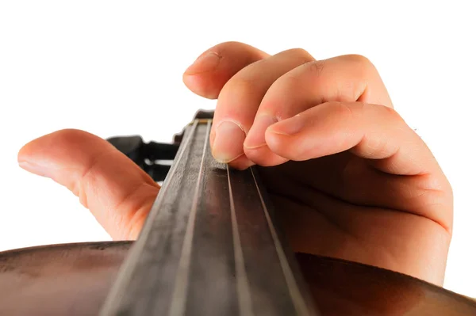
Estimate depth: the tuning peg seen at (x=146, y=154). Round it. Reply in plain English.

The camera is 0.23 m from the tuning peg seen at (x=146, y=154).

